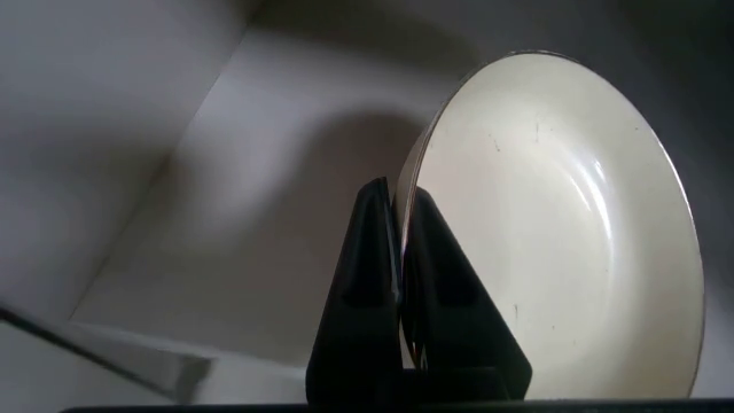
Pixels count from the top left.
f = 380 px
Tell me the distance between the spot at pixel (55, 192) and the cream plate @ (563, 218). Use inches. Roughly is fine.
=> Just about 7 in.
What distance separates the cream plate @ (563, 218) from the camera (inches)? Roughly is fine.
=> The depth is 6 in.
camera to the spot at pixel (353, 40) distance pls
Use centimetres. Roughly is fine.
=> It's about 25 cm away.
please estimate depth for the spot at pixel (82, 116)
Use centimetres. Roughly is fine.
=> It's 13 cm away.
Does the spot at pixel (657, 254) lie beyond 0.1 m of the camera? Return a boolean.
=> true
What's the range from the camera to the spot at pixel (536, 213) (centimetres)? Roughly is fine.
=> I'd estimate 15 cm.
